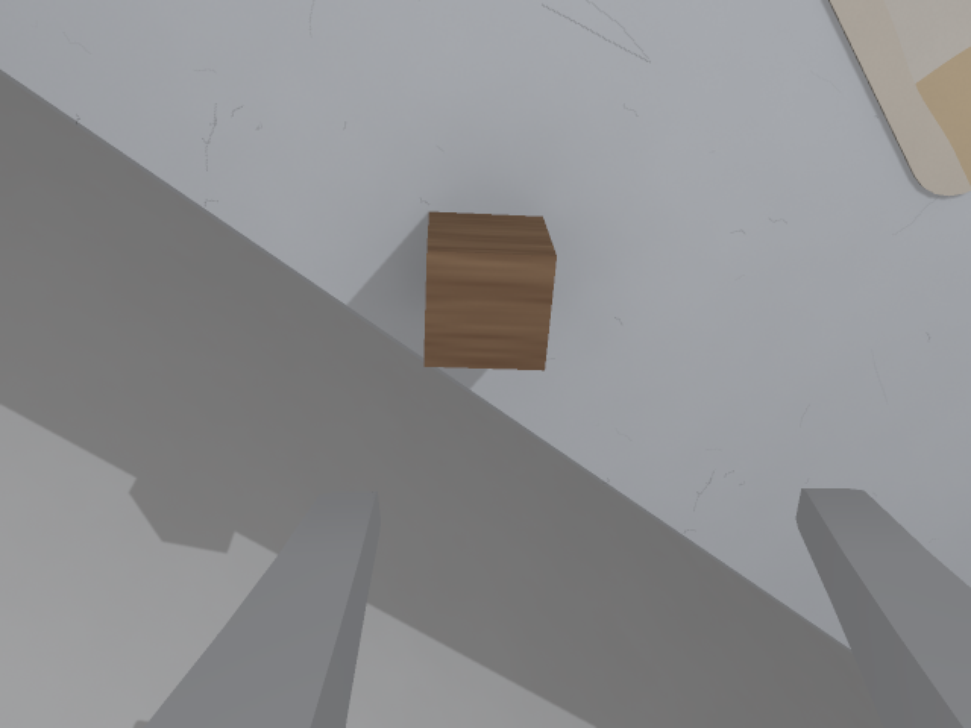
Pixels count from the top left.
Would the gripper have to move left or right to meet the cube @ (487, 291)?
left
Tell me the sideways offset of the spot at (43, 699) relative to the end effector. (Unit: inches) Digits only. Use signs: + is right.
-6.7
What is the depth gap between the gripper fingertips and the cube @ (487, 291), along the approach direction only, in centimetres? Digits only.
9.9
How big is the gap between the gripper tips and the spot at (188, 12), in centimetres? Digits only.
16.1
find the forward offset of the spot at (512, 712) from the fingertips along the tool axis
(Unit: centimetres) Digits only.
22.1
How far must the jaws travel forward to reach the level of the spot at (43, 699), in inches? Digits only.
4.3
